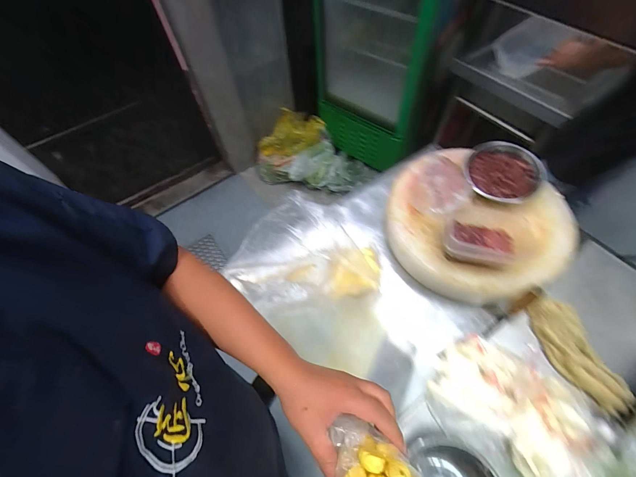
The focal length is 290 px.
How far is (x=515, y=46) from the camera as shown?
1067 mm

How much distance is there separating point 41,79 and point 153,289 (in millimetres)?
1408

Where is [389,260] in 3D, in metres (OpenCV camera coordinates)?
(0.184, 0.058, 0.751)

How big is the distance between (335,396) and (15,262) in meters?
0.30

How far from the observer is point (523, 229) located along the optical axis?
2.021ft

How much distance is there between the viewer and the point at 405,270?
730 mm

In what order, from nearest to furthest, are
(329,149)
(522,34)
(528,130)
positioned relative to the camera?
(522,34), (528,130), (329,149)

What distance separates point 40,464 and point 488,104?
1.43 m

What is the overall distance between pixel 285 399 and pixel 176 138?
1666 mm

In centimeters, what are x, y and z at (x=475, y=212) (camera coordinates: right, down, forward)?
(35.0, -5.8, 64.9)

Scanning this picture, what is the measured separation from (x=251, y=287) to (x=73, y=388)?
34.3 cm

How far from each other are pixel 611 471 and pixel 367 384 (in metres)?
0.43

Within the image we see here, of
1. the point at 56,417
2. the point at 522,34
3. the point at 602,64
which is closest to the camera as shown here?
the point at 56,417

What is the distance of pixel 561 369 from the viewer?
1.888ft

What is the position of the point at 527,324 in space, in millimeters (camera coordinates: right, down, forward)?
(446, 184, 621)

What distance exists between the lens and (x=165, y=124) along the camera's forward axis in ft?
4.97

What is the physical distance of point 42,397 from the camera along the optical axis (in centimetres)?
15.8

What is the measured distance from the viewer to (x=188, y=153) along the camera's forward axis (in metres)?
1.70

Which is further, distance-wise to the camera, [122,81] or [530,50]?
[122,81]

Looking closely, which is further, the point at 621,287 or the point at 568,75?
the point at 568,75

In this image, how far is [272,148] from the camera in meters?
1.69

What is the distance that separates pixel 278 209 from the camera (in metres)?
0.61

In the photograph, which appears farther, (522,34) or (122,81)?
(122,81)
